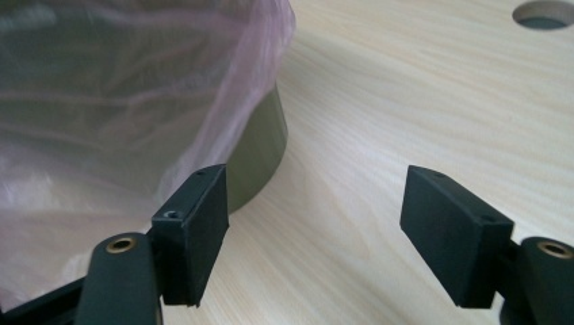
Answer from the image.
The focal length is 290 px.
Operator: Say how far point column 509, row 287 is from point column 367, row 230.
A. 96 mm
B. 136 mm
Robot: B
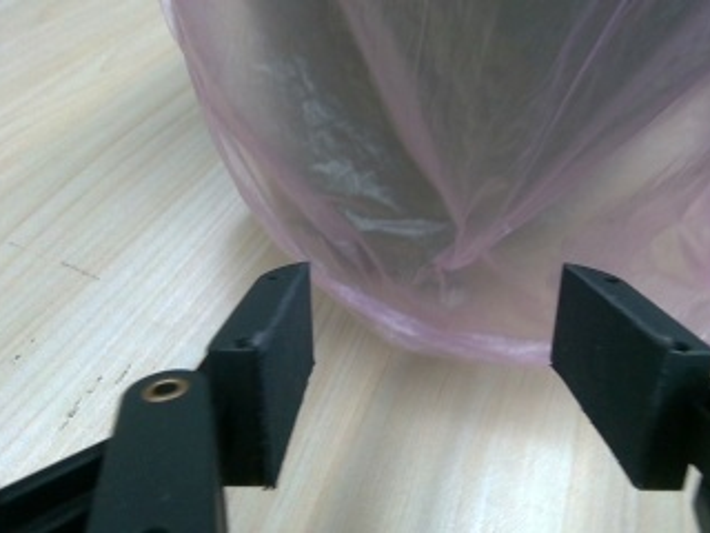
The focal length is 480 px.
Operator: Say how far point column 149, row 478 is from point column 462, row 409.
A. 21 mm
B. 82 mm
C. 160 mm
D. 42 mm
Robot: C
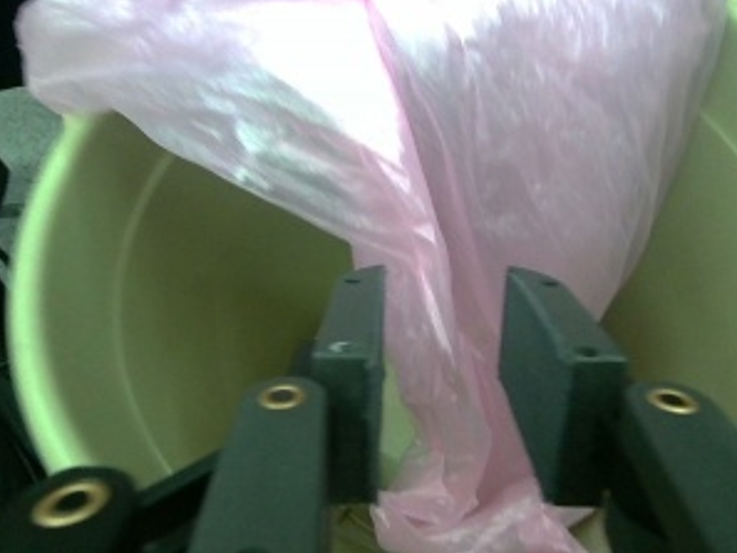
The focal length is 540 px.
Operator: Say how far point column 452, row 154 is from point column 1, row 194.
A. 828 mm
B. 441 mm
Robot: B
